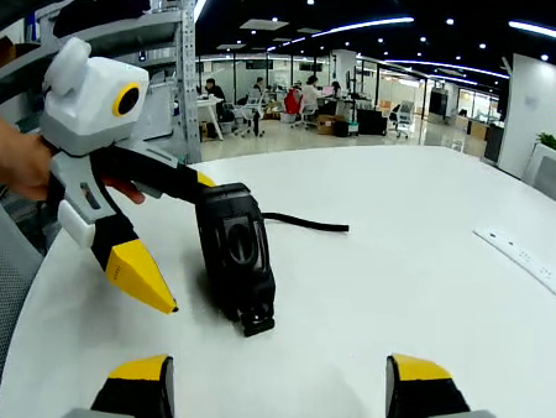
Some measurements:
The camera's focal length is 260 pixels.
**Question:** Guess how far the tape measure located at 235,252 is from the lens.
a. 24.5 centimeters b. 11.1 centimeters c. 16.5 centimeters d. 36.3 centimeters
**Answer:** c

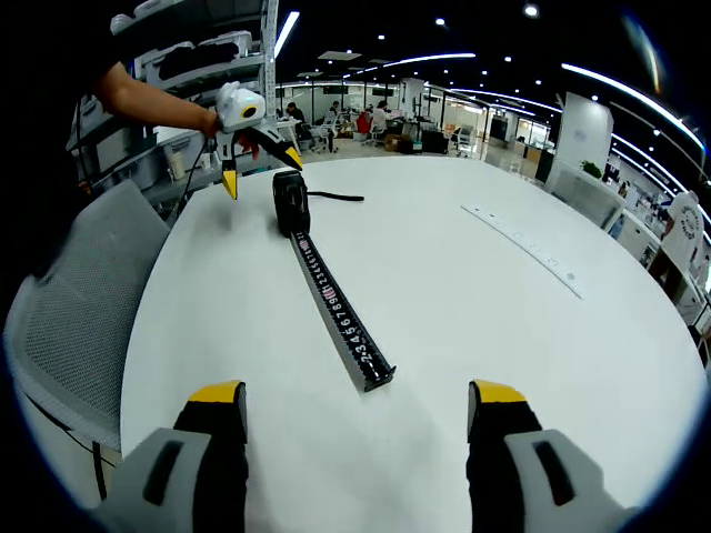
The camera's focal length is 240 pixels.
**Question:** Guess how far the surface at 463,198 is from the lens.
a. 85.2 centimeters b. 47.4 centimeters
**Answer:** b

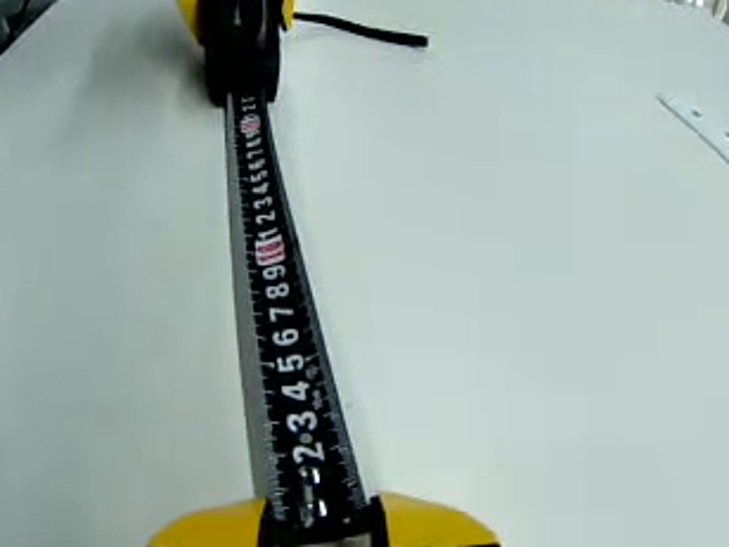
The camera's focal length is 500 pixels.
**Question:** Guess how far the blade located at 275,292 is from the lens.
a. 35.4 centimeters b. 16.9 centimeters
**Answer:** b

